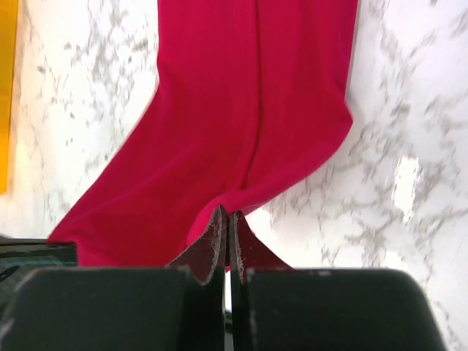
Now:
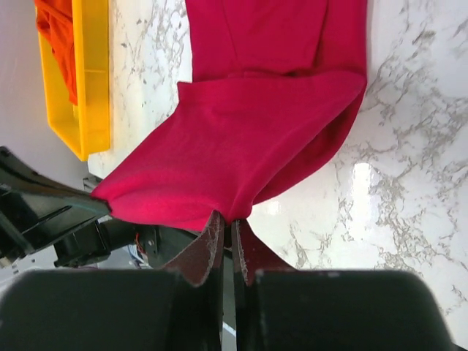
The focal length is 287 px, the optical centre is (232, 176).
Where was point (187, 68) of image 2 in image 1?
[137, 108]
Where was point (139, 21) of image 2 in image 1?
[68, 46]
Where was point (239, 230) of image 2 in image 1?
on the gripper
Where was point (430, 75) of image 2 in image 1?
[406, 143]
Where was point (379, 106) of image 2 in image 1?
[361, 165]
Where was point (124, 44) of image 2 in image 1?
[42, 69]
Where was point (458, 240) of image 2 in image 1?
[433, 282]
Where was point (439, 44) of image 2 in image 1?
[413, 117]
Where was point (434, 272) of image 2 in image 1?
hidden
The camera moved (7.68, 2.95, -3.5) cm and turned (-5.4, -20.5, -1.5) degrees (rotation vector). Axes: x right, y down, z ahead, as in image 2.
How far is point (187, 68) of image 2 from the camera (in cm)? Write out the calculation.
Match in image 1: (137, 108)
Lens distortion: small
Without the rotation = (137, 108) rotated by (5.4, 20.5, 1.5) degrees = (244, 82)
Parallax in x = 244 − 187 = 57 px
Pixels from centre = 244 − 232 = 12 px
Depth = (focal length × move right − pixels from centre × move ahead) / parallax = (287 × 7.68 − 12 × (-3.5)) / 57 = (2204.16 − (-42)) / 57 = 2246.16 / 57 = 39.4 cm
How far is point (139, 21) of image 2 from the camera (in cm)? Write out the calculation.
Match in image 1: (68, 46)
Lens distortion: small
Without the rotation = (68, 46) rotated by (5.4, 20.5, 1.5) degrees = (184, 28)
Parallax in x = 184 − 139 = 45 px
Pixels from centre = 184 − 232 = -48 px
Depth = (focal length × move right − pixels from centre × move ahead) / parallax = (287 × 7.68 − (-48) × (-3.5)) / 45 = (2204.16 − 168) / 45 = 2036.16 / 45 = 45.2 cm
